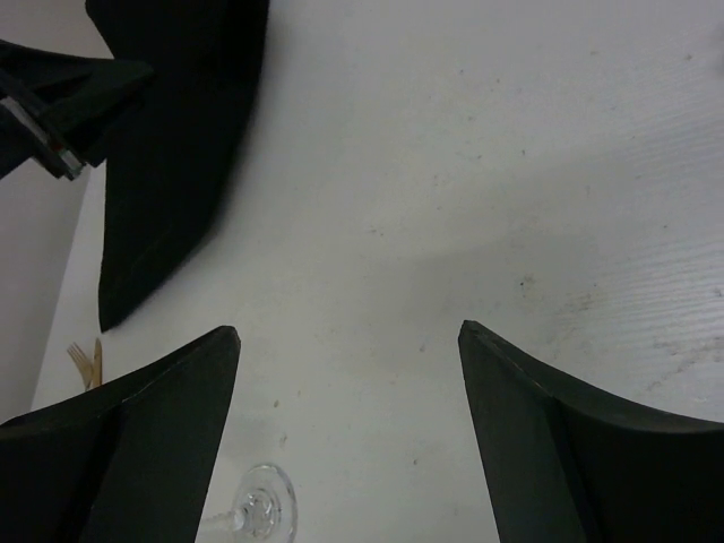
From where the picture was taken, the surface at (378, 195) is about 324 mm away.
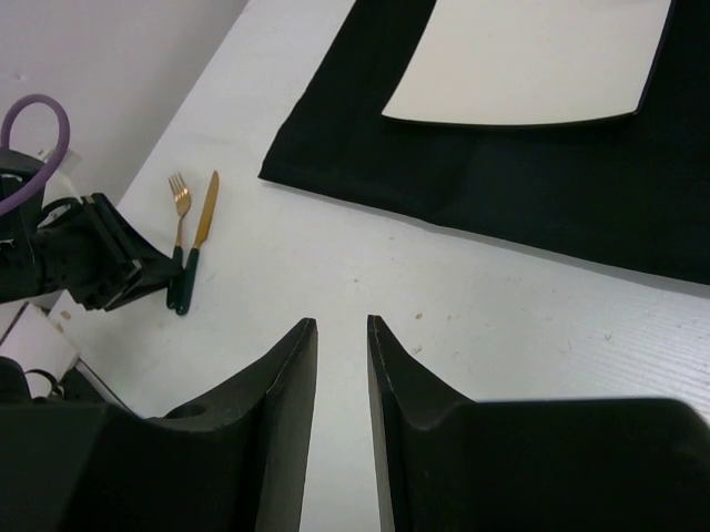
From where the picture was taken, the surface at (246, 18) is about 699 mm away.
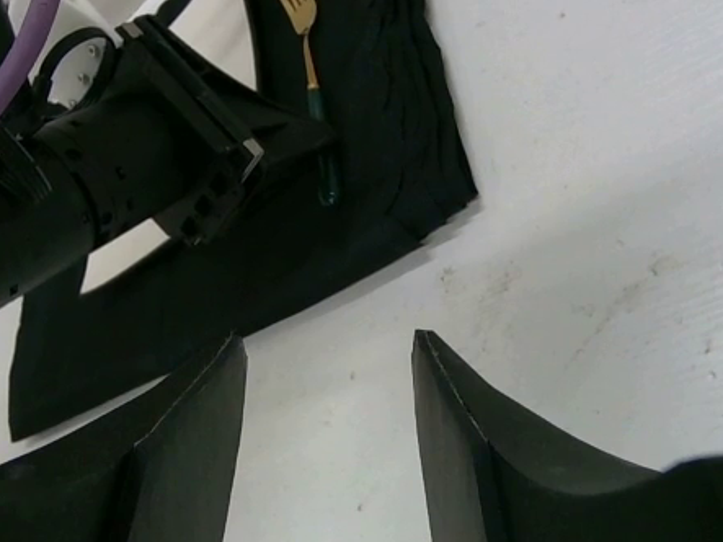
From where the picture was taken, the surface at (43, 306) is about 562 mm away.
